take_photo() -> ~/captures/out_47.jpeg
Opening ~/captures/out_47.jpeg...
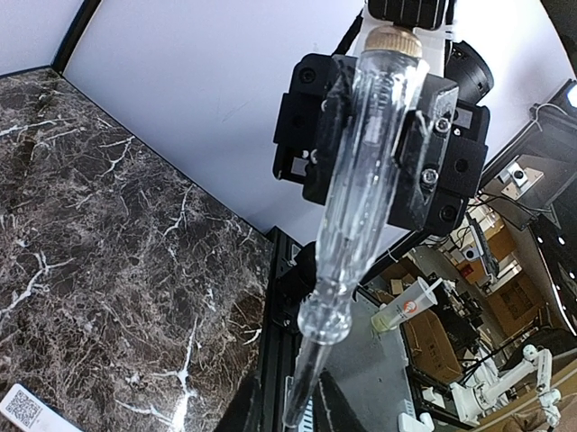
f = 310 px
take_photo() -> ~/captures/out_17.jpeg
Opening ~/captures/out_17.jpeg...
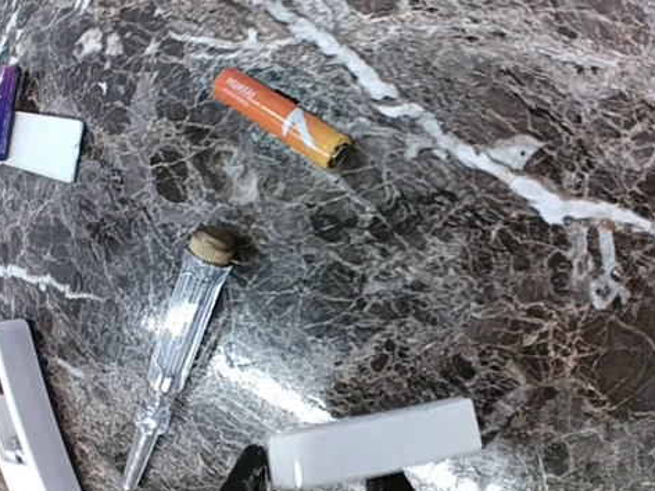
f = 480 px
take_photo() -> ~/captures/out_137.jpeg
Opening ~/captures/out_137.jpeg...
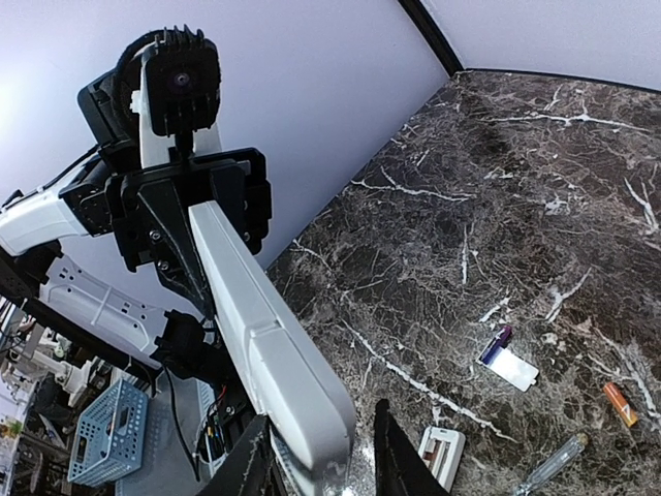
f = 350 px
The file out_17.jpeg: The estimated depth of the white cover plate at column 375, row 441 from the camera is 7.5 cm.
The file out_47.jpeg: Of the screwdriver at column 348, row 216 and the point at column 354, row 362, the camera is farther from the point at column 354, row 362.
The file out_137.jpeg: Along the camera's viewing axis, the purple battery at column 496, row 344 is 29.9 cm out.
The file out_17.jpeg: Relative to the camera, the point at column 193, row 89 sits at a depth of 14.1 cm.
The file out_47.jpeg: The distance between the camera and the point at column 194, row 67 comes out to 61.2 cm.
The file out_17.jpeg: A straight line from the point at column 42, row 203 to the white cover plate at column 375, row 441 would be 16.3 cm long.
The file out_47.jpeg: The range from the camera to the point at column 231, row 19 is 56.0 cm.
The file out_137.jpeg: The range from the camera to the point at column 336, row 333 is 46.8 cm.
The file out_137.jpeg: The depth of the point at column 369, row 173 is 65.6 cm.
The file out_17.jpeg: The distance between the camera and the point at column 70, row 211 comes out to 16.3 cm.
